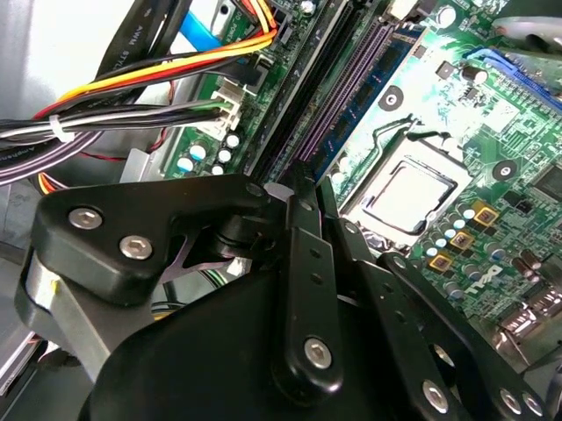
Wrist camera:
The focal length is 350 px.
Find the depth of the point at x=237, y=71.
About 4.9 in from the camera.
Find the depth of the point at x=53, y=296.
About 2.9 in from the camera.
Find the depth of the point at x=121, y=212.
About 3.1 in from the camera.
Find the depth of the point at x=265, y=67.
About 5.6 in from the camera.
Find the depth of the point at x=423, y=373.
About 2.8 in from the camera.
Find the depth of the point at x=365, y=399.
About 2.7 in from the camera.
